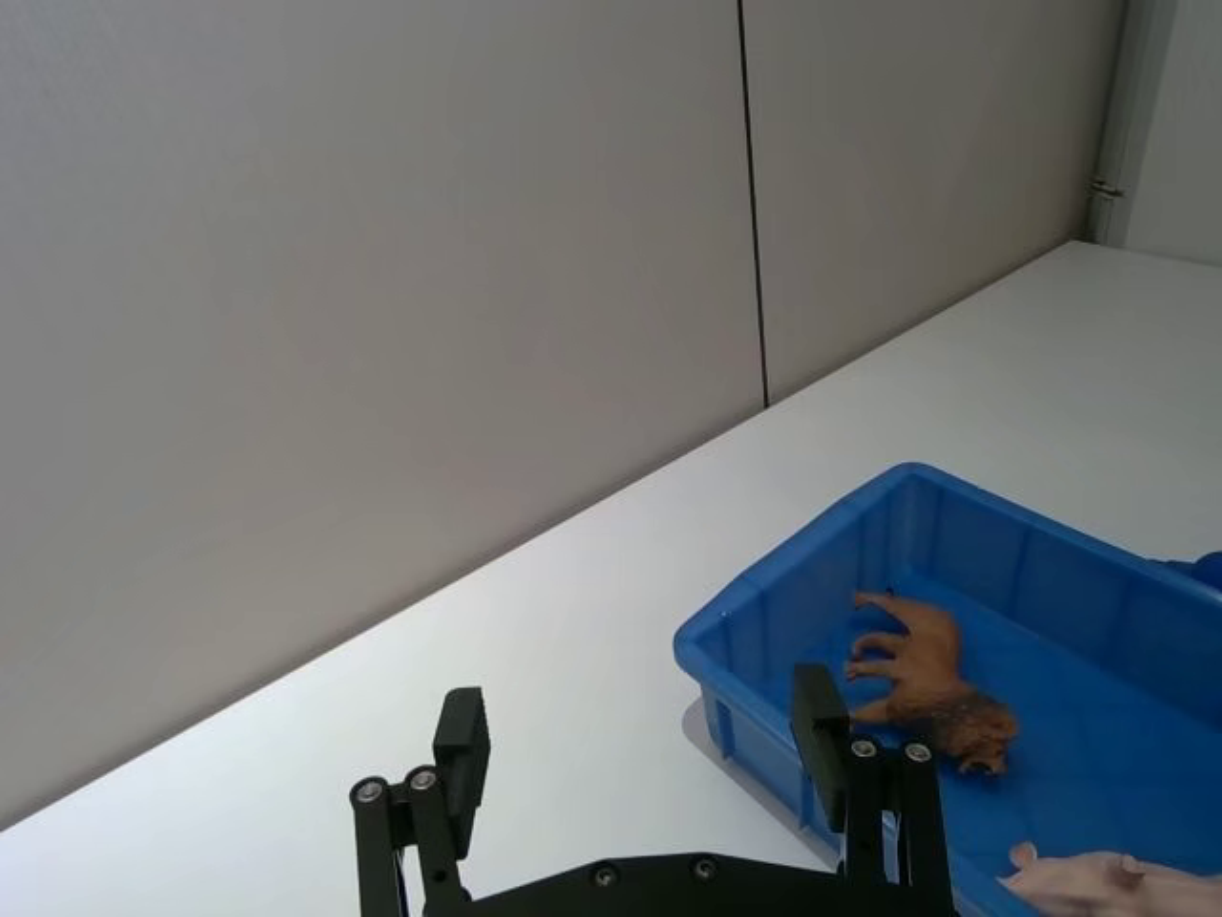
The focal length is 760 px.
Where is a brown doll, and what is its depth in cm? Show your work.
Pixel: (930, 702)
Opposite edges: (853, 642), (1016, 723)
Size in pixels = sqrt((1016 - 853)^2 + (723 - 642)^2) = 182 px
True size ≈ 8.1 cm
Distance = focal length * true size / size in pixels = 760 * 8.1 / 182 = 33.8 cm
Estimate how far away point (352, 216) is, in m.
0.368
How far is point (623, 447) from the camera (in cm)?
52.9
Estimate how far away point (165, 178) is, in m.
0.317
